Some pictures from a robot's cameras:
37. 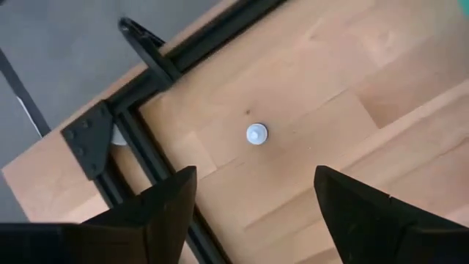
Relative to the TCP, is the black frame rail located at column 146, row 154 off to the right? nope
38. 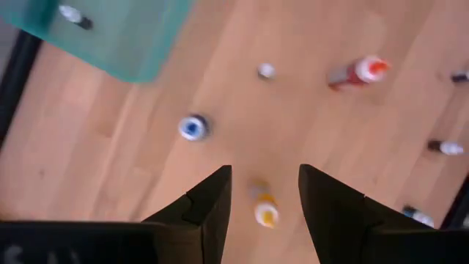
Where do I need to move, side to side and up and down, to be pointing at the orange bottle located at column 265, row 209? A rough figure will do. The offset is 1 inch to the right and 5 inches down.
